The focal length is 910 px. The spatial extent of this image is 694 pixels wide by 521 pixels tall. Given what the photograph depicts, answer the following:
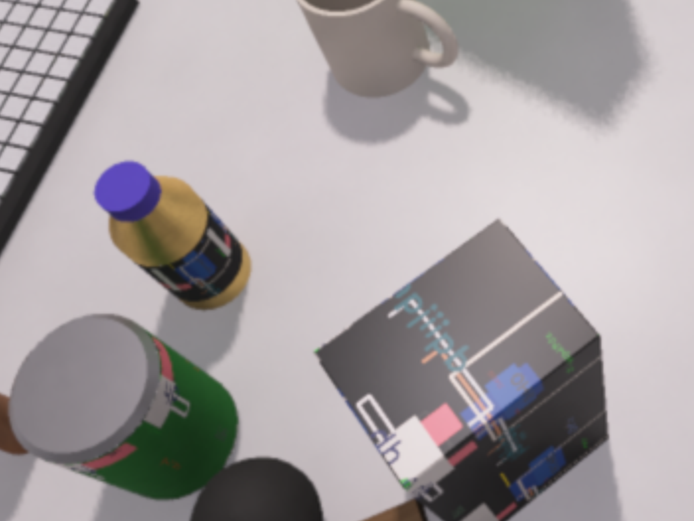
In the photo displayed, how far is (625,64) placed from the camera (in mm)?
592

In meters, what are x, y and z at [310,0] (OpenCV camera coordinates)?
(-0.023, -0.171, 0.608)

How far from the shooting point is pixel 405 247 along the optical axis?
58.1cm

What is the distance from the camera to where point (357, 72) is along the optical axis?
609 millimetres

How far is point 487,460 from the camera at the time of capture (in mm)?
382

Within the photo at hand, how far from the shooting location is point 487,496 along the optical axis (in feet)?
1.405

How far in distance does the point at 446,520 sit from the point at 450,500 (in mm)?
26

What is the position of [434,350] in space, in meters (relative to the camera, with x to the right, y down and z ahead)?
(0.035, 0.035, 0.360)

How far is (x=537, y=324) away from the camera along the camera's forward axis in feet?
1.155

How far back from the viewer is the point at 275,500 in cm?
47.6

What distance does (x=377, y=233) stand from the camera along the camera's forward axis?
0.591 metres

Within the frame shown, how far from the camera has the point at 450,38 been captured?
1.857 ft

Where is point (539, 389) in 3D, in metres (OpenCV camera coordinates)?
(0.074, 0.050, 0.349)
